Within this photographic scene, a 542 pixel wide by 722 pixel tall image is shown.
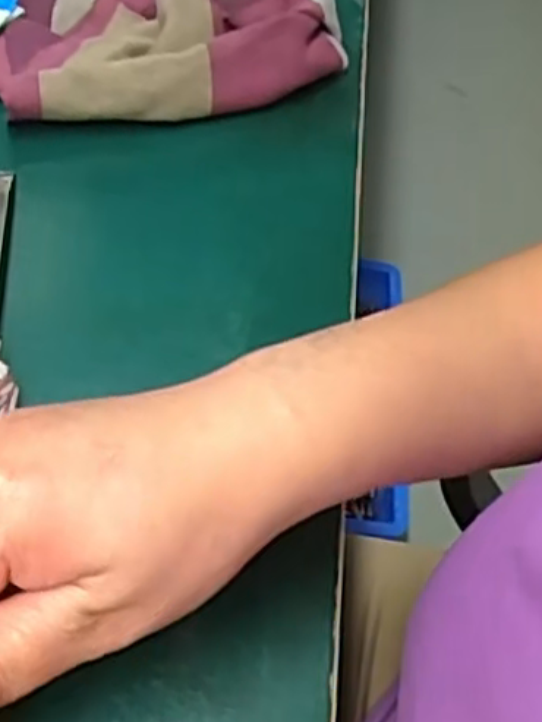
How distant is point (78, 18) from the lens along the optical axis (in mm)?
439

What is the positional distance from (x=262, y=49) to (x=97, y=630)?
28.3cm

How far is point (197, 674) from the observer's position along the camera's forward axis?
0.275 m

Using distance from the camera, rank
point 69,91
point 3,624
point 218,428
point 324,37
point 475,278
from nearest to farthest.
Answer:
point 3,624 → point 218,428 → point 475,278 → point 69,91 → point 324,37

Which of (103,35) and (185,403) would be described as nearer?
(185,403)

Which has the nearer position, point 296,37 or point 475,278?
point 475,278

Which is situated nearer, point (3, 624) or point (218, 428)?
point (3, 624)

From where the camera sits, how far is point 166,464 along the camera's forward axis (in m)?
0.228

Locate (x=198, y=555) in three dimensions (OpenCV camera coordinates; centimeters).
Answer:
(-1.8, 4.8, 22.8)

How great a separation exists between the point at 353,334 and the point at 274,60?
19.0cm

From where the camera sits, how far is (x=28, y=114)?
1.286 ft

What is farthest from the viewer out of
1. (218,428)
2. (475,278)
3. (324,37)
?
(324,37)

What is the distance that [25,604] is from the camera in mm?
215

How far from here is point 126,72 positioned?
0.399 metres

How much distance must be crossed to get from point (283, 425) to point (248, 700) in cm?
8.6

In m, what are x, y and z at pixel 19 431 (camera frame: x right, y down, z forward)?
(-0.062, 0.017, 0.224)

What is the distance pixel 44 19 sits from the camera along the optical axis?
0.444 meters

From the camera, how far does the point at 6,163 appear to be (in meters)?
0.396

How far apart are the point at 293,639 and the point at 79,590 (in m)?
0.091

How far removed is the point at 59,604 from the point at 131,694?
0.067m

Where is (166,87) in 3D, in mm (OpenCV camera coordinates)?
(-47, -122, 400)

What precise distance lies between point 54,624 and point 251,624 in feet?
0.281

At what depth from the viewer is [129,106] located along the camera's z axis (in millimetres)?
402
